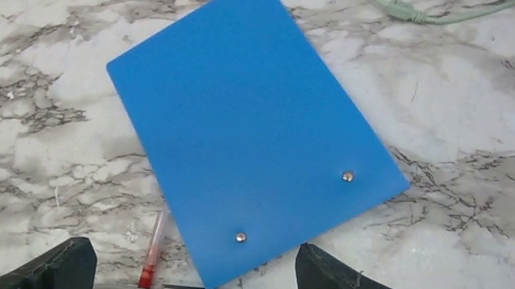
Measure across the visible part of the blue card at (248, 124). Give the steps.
Physical span ~ 16.0 cm
Opposite edges: (154, 173), (336, 79)
Span in the image = sqrt((336 - 154)**2 + (173 - 79)**2) = 205 px
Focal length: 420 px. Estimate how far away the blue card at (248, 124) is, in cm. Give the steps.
Depth = focal length * physical span / span in the image = 420 * 16.0 / 205 = 32.8 cm
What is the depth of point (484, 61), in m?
0.312
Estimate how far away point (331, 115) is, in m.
0.315
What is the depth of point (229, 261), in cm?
30.9
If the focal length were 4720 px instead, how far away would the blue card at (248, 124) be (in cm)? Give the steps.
Depth = focal length * physical span / span in the image = 4720 * 16.0 / 205 = 368.4 cm
